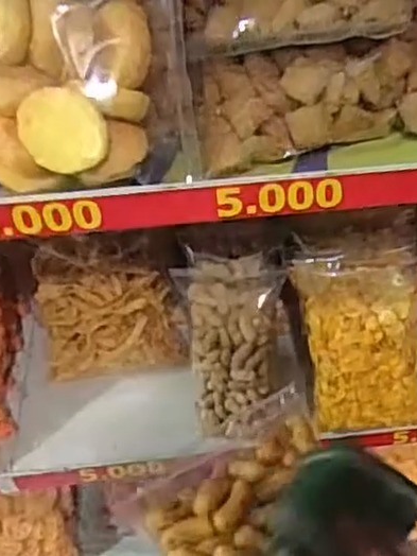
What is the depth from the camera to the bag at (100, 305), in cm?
68.0
